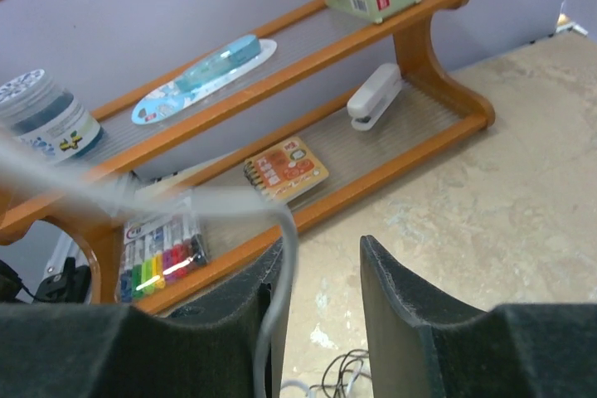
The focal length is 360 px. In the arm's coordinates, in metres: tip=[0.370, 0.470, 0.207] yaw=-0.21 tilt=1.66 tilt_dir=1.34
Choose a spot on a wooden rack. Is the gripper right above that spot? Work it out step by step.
Wooden rack: pixel (438, 112)
Where the gripper would land: (394, 386)
Offset right in the picture ≈ 0.101 m
Offset up in the picture ≈ 0.319 m
Picture right, in the arm's axes = (cos(yaw), sin(yaw)) = (cos(-0.21), sin(-0.21)) = (0.978, -0.208)
Picture up, in the arm's axes = (-sin(yaw), cos(yaw)) = (0.208, 0.978)
Move = offset right × picture right + offset up × picture up = 0.101 × (0.978, -0.208) + 0.319 × (0.208, 0.978) = (0.165, 0.291) m
New position = tip + move = (0.370, 0.470) + (0.165, 0.291) = (0.535, 0.761) m
Distance to move = √(0.165² + 0.291²) = 0.335 m
Lined up (within 0.02 m)? 0.335 ≥ 0.02, so no
